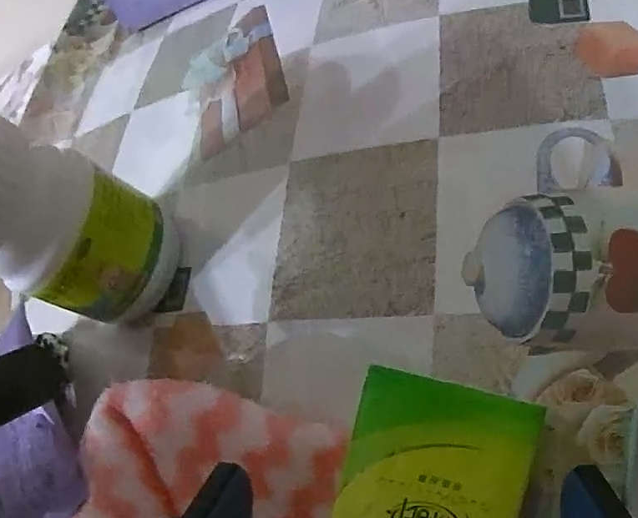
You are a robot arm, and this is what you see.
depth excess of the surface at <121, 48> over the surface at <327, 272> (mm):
161
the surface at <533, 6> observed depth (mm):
186
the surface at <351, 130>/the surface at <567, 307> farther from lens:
surface at <351, 130>
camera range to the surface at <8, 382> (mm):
128
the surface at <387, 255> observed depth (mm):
174
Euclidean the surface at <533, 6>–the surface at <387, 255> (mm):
126
